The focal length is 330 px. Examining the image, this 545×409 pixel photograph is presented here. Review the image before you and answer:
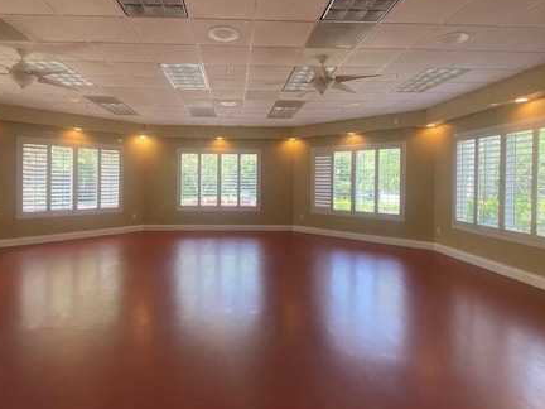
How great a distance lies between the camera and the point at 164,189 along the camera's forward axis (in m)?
9.17

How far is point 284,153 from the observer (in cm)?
959

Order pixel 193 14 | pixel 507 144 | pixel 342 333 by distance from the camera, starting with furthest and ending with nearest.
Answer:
pixel 507 144, pixel 342 333, pixel 193 14

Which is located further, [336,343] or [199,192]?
[199,192]

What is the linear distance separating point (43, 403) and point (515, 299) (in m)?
5.12

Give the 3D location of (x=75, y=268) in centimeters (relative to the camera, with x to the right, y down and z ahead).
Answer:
(-325, 103, 528)

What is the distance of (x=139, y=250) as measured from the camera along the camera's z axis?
669cm

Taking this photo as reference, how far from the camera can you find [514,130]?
5373 millimetres

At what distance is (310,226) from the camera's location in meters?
9.46

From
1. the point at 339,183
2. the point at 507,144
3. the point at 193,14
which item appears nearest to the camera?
the point at 193,14

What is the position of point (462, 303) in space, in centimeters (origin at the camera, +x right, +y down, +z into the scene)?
(226, 117, 433)

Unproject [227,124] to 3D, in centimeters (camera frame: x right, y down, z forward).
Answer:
(-123, -215, 868)

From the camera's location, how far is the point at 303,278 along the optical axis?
5.18m

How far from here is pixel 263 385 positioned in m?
2.45

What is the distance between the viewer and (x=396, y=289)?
189 inches

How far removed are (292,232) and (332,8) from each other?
7.03 meters

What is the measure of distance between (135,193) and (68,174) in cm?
180

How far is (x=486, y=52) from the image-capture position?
3.96 meters

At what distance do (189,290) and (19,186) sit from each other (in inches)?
202

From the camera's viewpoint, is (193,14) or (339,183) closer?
(193,14)

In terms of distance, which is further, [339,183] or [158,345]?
[339,183]

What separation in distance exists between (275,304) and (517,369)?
2215 millimetres

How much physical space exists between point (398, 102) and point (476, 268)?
10.6ft
